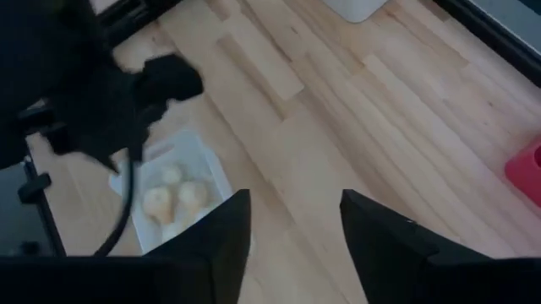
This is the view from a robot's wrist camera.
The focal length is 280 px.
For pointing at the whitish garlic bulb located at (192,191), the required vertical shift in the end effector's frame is down.
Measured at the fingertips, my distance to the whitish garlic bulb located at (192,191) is 32.1 centimeters.
